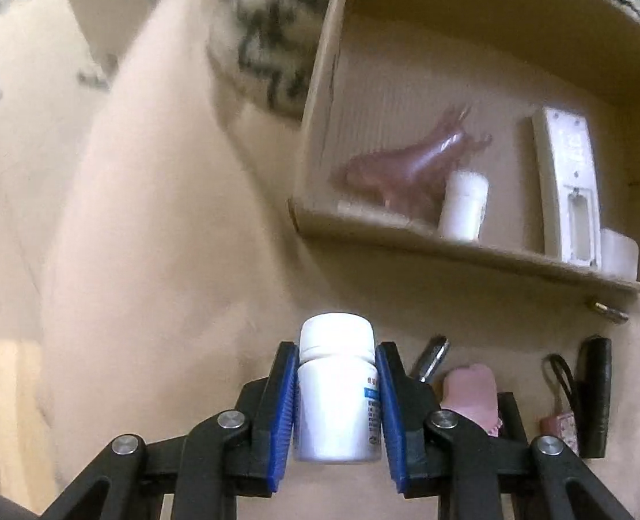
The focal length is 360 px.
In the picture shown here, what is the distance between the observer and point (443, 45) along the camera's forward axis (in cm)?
21.6

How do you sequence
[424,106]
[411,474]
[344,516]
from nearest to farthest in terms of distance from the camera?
[411,474]
[344,516]
[424,106]

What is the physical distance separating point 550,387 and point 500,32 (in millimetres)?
253

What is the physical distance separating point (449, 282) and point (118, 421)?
0.200 m

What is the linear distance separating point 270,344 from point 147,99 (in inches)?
7.93

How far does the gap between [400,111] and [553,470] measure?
0.694ft

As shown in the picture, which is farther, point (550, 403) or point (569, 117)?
point (569, 117)

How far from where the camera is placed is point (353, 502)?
5.93 inches

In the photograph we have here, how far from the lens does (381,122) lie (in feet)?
0.689

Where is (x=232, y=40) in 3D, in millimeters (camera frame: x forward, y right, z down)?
(227, -68, -166)

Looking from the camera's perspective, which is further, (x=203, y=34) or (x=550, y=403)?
(x=203, y=34)

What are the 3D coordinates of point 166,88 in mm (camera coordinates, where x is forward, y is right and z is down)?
(229, -118, -129)

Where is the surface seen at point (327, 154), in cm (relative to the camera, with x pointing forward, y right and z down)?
(20.9, 0.4, -6.4)

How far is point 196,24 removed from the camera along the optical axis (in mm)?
260

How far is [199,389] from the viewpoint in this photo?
0.539 feet

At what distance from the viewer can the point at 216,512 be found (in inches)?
2.00

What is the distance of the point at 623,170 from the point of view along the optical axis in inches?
8.50

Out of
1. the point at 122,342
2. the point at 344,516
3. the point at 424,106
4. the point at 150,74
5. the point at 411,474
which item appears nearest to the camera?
the point at 411,474

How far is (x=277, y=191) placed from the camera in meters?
0.202

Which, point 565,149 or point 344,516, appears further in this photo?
point 565,149

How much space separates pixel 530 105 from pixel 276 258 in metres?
0.217

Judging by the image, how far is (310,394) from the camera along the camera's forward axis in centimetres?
10.1

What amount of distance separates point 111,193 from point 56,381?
122 millimetres
